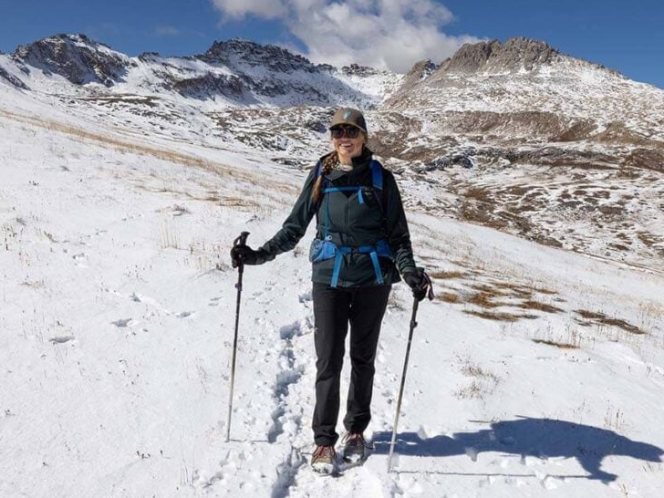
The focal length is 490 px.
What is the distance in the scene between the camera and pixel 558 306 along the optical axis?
15.3 meters

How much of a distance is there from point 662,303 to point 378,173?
2164 centimetres

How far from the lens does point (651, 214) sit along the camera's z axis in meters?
61.6

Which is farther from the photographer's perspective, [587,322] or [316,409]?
[587,322]

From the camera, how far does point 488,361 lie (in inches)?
351

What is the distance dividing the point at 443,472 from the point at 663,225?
6521 cm

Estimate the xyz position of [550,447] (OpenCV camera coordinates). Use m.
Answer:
(2.76, 2.50, 6.19)

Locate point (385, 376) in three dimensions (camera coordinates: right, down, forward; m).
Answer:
(0.86, 2.03, 7.96)

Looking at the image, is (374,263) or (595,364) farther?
(595,364)

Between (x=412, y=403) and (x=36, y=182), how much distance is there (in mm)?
14952

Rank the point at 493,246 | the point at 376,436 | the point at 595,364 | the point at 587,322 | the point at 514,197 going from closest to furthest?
the point at 376,436 → the point at 595,364 → the point at 587,322 → the point at 493,246 → the point at 514,197

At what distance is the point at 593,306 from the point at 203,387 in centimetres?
1434

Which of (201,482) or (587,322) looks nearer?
(201,482)

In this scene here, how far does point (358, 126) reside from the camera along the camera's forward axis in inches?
205

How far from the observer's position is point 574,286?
2190cm

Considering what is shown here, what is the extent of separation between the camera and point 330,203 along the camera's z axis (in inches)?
211

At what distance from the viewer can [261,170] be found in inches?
2045

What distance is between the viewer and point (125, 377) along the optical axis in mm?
6795

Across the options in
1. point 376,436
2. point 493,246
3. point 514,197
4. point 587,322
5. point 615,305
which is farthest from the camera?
point 514,197

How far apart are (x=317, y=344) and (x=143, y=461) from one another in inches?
82.7

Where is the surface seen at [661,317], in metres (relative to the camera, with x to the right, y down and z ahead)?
(11.83, 2.47, 17.16)

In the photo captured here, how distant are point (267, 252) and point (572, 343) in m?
8.10

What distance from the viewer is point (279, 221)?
62.6 feet
